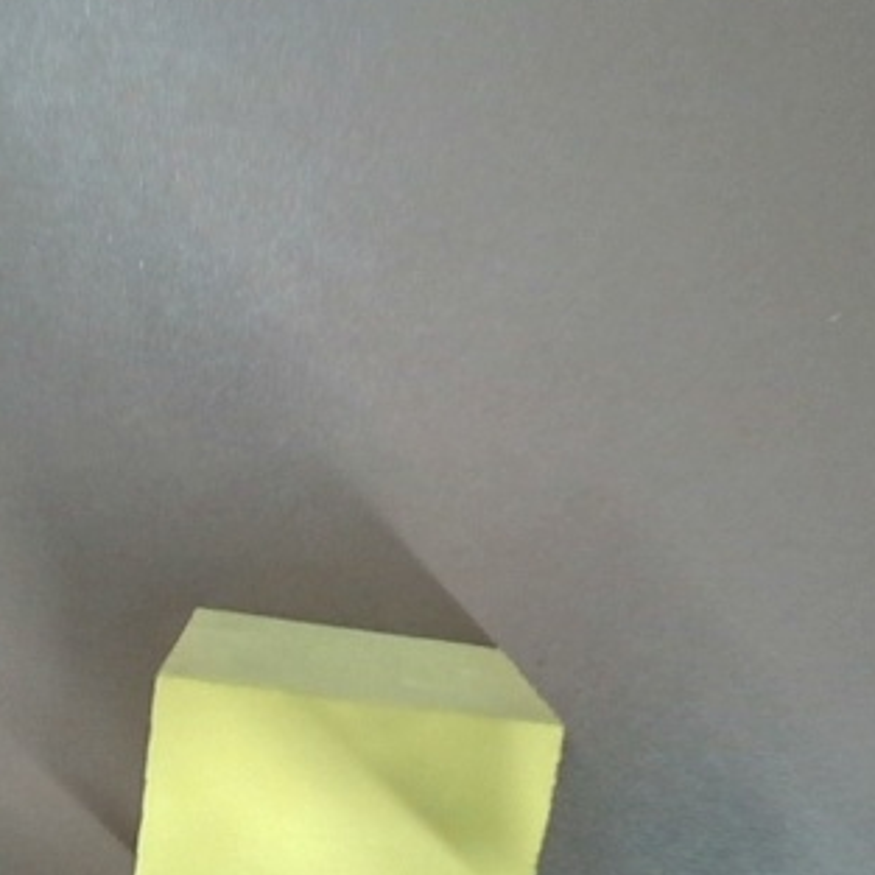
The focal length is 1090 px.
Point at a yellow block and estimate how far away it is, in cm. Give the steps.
Location: (345, 784)
Opposite edges: (142, 821), (534, 868)
Size in pixels = sqrt((534 - 142)**2 + (868 - 821)**2) = 395 px
Physical size ~ 6.2 cm
Depth = focal length * physical size / size in pixels = 1090 * 6.2 / 395 = 17.1 cm
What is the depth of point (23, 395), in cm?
21.8
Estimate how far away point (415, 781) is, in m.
0.169
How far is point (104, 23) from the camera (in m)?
0.210
